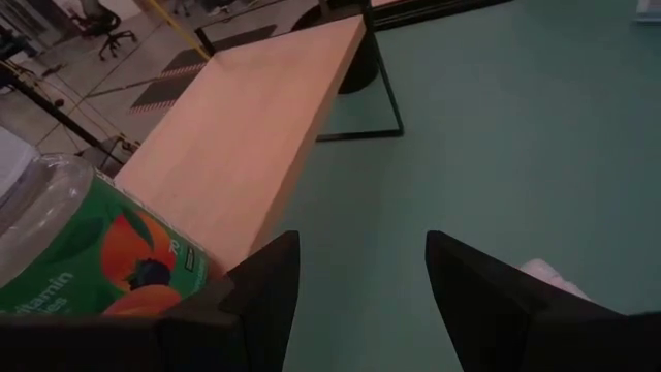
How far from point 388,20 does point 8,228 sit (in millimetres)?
589

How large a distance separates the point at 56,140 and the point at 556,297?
415.5 centimetres

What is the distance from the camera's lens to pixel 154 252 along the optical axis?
13.4 cm

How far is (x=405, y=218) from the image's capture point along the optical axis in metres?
0.33

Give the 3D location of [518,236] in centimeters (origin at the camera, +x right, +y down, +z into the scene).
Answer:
(15.3, 3.9, 27.5)

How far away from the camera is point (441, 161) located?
35.6 cm

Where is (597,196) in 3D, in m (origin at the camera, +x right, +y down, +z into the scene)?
(0.214, 0.006, 0.269)

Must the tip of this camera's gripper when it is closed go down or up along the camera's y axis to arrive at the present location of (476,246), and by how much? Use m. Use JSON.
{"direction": "down", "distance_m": 0.030}

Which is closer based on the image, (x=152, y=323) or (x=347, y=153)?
(x=152, y=323)

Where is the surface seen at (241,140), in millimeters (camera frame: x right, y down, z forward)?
(-71, -38, 257)

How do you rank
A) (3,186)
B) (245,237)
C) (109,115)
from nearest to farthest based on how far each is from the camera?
(3,186) → (245,237) → (109,115)

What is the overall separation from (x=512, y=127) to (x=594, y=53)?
0.13m

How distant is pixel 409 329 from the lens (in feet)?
0.87

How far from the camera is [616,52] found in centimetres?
35.0

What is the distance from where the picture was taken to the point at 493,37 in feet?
1.47

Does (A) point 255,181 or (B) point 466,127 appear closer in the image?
(A) point 255,181

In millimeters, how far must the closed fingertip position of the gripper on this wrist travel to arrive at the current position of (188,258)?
89

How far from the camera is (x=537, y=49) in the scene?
1.316 feet

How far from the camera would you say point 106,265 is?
0.385 feet

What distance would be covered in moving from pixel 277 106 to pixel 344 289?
6.84 inches

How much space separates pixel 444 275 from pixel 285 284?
4.3 cm

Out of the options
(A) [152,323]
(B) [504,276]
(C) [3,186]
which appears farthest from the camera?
(C) [3,186]

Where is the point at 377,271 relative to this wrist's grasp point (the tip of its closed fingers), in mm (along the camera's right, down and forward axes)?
(31, 56, 200)

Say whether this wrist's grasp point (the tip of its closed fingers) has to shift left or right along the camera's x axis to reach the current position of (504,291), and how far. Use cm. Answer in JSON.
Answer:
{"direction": "right", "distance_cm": 2.4}

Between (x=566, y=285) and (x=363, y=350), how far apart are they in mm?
155

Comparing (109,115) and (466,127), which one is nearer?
(466,127)

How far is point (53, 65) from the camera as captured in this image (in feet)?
12.73
